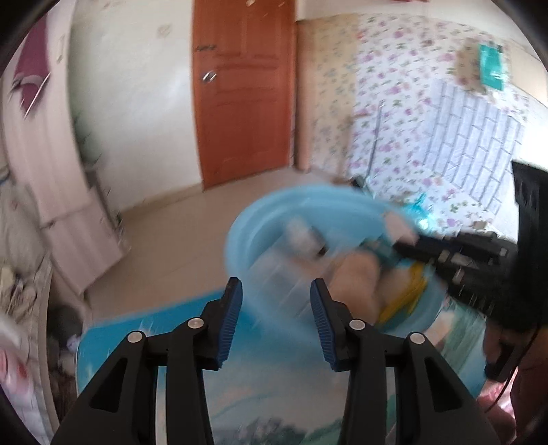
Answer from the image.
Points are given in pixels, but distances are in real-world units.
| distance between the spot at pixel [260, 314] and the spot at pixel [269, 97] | 1.76 meters |
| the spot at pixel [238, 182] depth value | 1.73 meters |
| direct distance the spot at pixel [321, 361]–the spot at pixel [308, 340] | 0.10 meters |
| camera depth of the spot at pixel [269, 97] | 1.48 meters |
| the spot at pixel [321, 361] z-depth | 0.20 meters |
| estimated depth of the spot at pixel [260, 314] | 0.14 meters |
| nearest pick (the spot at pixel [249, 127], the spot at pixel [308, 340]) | The spot at pixel [308, 340] |
